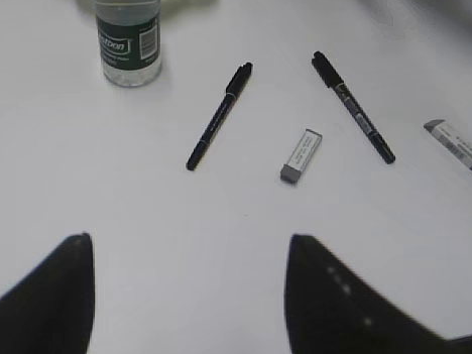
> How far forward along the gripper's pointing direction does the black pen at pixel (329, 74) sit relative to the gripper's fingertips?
15.0 inches or so.
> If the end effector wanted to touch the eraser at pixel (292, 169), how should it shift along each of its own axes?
Move the gripper 3.6 inches to the right, 4.0 inches down and 11.0 inches forward.
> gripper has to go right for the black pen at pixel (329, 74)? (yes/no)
Yes.
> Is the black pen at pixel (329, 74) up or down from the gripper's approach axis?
Move down.
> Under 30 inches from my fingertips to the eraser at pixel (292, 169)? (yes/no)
Yes.
